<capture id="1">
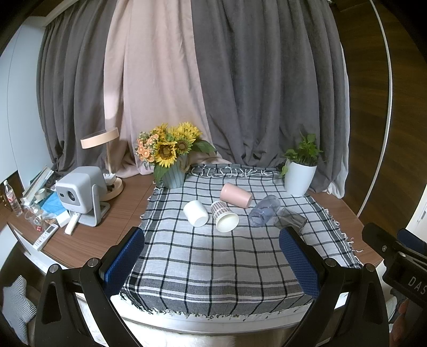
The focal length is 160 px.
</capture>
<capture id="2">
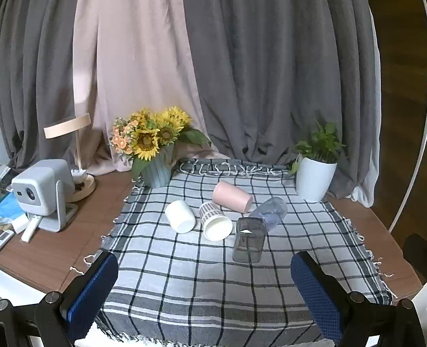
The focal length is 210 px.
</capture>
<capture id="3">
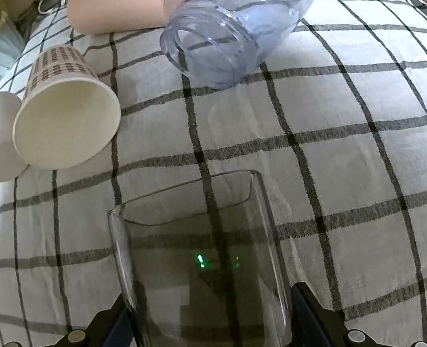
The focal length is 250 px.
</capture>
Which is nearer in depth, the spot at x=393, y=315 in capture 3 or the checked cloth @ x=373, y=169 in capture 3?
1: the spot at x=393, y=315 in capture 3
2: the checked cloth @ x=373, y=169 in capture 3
1
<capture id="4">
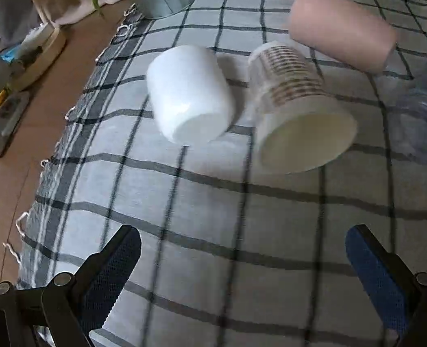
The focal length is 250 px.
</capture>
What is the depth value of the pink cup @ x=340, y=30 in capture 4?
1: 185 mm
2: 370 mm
1
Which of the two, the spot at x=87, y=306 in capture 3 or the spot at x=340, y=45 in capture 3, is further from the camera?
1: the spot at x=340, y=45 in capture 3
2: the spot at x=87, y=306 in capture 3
1
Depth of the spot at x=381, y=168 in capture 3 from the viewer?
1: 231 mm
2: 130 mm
2
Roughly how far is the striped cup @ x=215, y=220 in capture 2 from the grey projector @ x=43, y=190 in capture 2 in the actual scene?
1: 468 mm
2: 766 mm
1
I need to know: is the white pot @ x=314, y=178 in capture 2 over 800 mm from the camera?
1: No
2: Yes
1
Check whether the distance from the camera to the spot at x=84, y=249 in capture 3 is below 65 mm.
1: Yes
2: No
2
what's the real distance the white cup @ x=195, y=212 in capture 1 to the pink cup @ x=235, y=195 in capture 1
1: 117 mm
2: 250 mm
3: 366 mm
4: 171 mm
4
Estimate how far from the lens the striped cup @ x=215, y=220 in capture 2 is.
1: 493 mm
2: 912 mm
1
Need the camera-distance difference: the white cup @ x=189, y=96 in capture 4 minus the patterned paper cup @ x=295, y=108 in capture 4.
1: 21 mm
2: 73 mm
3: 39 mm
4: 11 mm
3
